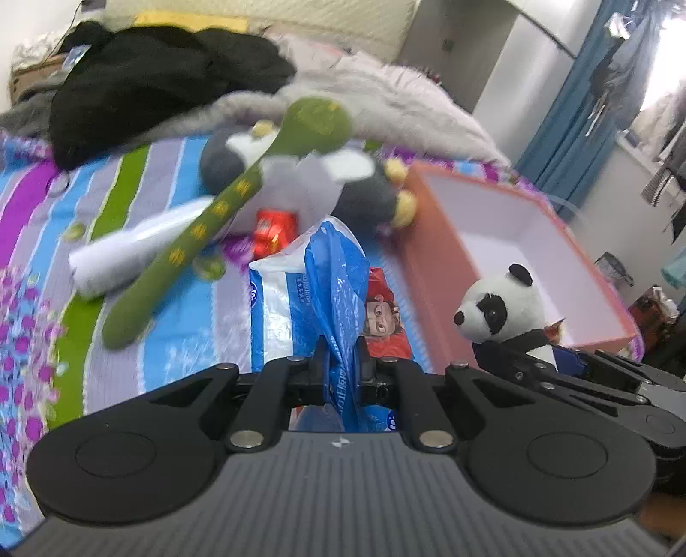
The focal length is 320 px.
Input: Give a pixel on a toy panda, and its distance along the optical axis in centimeters.
Output: (500, 311), 17.7cm
Input: Does the long green plush stick at (223, 214) fall at a range of less than 20cm from the camera? Return a boolean.
Output: False
Input: Tell me the distance between the spot at pixel (463, 407) and the spot at pixel (262, 321). Answer in a sentence.
Output: The Euclidean distance from the spot at pixel (463, 407) to the spot at pixel (262, 321) measures 10.5cm.
Input: does the bright striped bedspread at (180, 339) sit further than 71cm away from the lens
Return a boolean.
Output: False
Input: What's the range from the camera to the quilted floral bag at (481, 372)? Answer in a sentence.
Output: I'd need a view that shows the quilted floral bag, and this one doesn't.
Input: what is distance of the white tube to the camera
Answer in a sentence.
Output: The z-distance from the camera to the white tube is 30.3cm.
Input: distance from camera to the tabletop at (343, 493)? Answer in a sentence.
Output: I can't find the tabletop in this picture.
